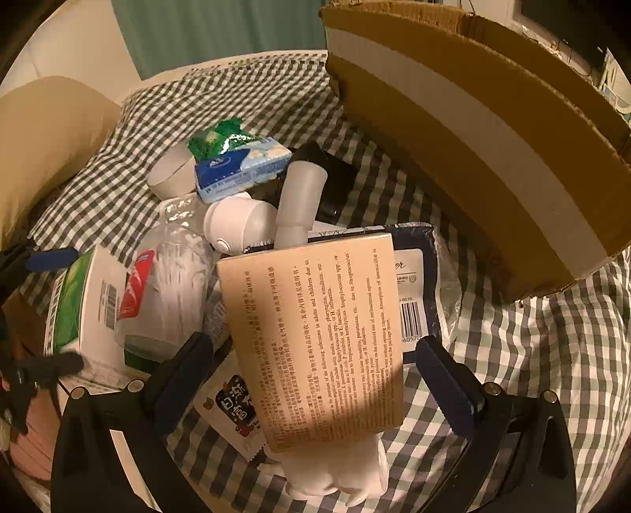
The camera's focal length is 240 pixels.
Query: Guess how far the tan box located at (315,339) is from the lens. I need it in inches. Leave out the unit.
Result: 3.8
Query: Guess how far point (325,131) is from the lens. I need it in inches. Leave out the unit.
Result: 9.7
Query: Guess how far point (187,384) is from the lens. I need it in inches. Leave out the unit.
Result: 3.0
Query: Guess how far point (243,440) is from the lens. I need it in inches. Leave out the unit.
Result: 5.0
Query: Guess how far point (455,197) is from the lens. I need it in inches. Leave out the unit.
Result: 5.7
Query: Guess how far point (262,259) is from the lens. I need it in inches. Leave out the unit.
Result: 3.6
